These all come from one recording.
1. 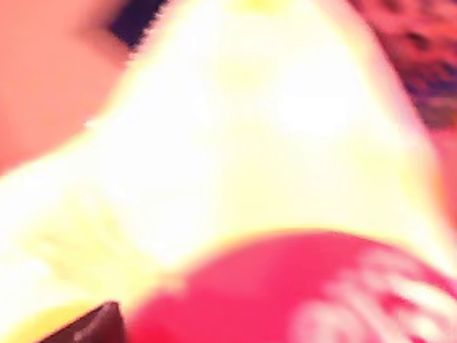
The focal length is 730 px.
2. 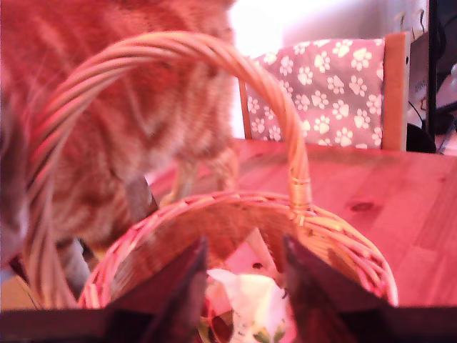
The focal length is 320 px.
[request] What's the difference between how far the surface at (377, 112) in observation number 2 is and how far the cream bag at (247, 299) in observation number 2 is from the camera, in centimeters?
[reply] With the cream bag at (247, 299) in observation number 2 set to zero depth, the surface at (377, 112) in observation number 2 sits at 33.1 centimetres.
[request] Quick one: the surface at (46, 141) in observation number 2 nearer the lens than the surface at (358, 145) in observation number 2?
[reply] Yep
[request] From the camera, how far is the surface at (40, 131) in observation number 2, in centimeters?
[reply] From the lens, the surface at (40, 131) in observation number 2 is about 15.0 centimetres away.
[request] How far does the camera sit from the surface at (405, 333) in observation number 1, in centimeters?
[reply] The distance from the camera to the surface at (405, 333) in observation number 1 comes out to 11.4 centimetres.
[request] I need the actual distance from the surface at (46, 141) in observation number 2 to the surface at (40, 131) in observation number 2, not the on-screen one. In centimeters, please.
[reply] As the crow flies, the surface at (46, 141) in observation number 2 to the surface at (40, 131) in observation number 2 is 0.5 centimetres.
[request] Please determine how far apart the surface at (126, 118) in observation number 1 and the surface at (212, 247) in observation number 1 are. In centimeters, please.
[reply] The surface at (126, 118) in observation number 1 and the surface at (212, 247) in observation number 1 are 3.2 centimetres apart.
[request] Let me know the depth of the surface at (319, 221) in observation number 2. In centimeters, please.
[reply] The distance between the lens and the surface at (319, 221) in observation number 2 is 22.7 centimetres.
